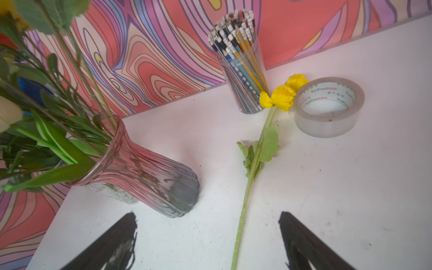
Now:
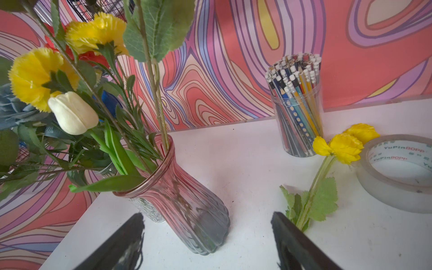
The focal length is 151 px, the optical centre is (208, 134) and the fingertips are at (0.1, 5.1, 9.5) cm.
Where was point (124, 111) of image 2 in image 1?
[56, 98]
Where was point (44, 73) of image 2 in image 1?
out of view
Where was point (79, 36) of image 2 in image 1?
out of view
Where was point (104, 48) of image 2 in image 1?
[1, 22]
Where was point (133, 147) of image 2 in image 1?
[77, 135]
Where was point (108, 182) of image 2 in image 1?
[54, 174]
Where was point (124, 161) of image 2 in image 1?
[70, 151]
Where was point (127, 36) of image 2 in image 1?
[20, 3]
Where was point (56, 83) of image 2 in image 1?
out of view
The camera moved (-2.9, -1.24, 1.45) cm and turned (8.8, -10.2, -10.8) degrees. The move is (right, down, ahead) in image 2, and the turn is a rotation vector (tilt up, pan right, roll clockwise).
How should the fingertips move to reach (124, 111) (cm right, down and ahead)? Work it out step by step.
In image 1: (56, 98)
Lens distortion: small, but non-square pixels can throw off triangulation
Estimated depth ≈ 21.0 cm
Right of the camera ≈ -11.6 cm
Down from the camera ≈ -3.0 cm
From the fingertips = (right, down, depth) - fingertips = (-11.6, -3.0, 21.0) - (0.1, 5.1, 9.5) = (-11.7, -8.1, 11.5) cm
Would closing now pinch that exact spot? no
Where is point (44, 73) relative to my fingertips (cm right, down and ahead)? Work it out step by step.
In image 1: out of view, so can't triangulate
Estimated depth ≈ 17.7 cm
Right of the camera ≈ -19.3 cm
Down from the camera ≈ -6.7 cm
From the fingertips = (right, down, depth) - fingertips = (-19.3, -6.7, 17.7) - (0.1, 5.1, 9.5) = (-19.4, -11.8, 8.2) cm
Would closing now pinch that exact spot? no
